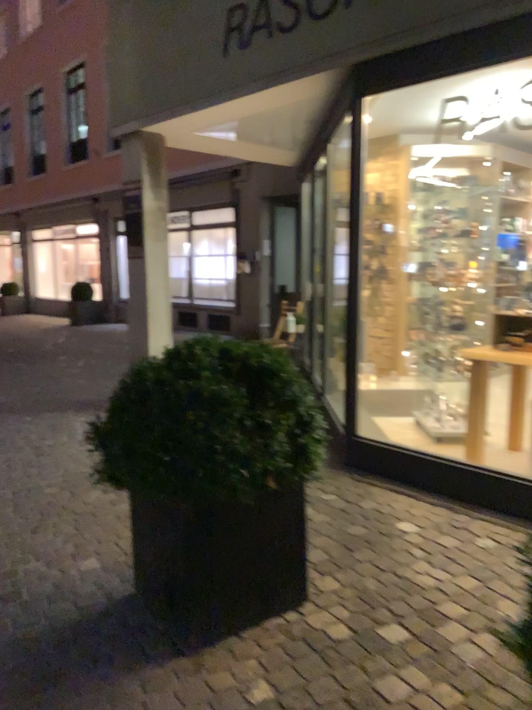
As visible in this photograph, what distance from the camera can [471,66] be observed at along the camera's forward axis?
2963 millimetres

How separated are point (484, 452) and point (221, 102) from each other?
9.66ft

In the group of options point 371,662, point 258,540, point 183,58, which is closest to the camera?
point 371,662

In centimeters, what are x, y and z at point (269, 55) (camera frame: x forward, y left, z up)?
(381, -2, 186)

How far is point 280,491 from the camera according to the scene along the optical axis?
6.86 feet

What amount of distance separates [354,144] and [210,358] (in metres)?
2.01

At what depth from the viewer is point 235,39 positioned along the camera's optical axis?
3955 millimetres

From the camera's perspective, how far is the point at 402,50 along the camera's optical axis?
3191mm

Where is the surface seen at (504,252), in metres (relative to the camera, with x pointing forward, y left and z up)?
(3.91, -1.57, 0.62)

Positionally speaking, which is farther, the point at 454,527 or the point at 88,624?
the point at 454,527

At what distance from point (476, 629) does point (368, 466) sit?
163 cm

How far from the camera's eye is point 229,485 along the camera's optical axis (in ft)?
6.01

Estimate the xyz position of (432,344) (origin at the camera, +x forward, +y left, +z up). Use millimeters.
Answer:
(4301, -1208, 24)

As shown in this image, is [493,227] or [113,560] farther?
[493,227]

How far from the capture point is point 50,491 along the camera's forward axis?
11.4 feet

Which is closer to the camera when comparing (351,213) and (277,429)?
(277,429)

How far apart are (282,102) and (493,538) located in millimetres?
3059

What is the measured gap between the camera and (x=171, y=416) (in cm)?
188

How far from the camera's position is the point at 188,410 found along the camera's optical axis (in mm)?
1874

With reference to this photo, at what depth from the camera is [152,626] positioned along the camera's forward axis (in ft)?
6.91

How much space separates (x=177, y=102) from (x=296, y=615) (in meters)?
3.81

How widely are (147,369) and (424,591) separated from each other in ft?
4.48

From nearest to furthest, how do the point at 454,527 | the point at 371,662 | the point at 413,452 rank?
the point at 371,662 < the point at 454,527 < the point at 413,452
